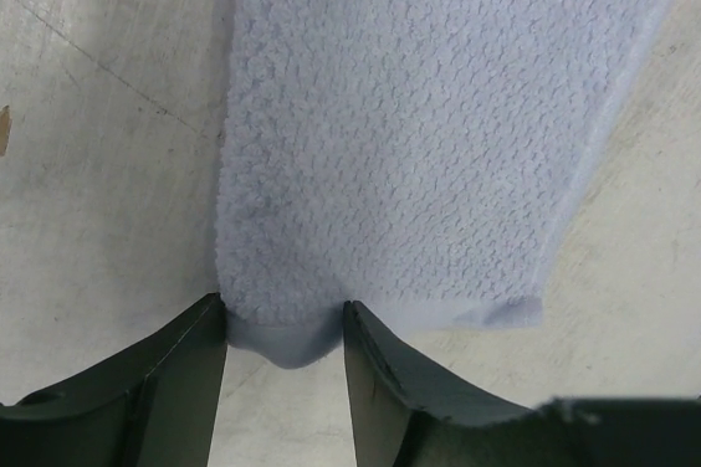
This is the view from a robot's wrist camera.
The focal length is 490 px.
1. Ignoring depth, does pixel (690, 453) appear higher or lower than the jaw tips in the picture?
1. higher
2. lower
2. lower
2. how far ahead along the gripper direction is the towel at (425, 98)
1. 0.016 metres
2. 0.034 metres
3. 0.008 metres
2. 0.034 metres
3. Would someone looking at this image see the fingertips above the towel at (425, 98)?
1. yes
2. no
2. no
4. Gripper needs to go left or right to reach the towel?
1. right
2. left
1. right
